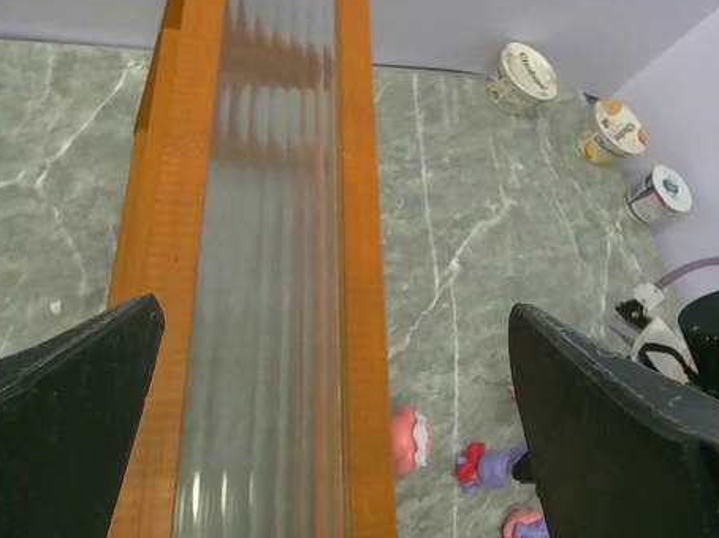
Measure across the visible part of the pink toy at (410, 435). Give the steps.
Physical size ≈ 5.4 cm
Endpoints: (410, 407), (410, 472)
Size in the image = 472 - 407 = 65 px
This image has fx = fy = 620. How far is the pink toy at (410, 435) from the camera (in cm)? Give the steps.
Distance = focal length · physical size / size in the image = 620 · 5.4 / 65 = 51.5 cm
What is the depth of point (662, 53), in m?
0.91
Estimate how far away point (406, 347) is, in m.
0.63
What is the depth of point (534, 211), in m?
0.80
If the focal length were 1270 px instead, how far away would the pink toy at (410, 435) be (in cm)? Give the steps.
Distance = focal length · physical size / size in the image = 1270 · 5.4 / 65 = 105.5 cm
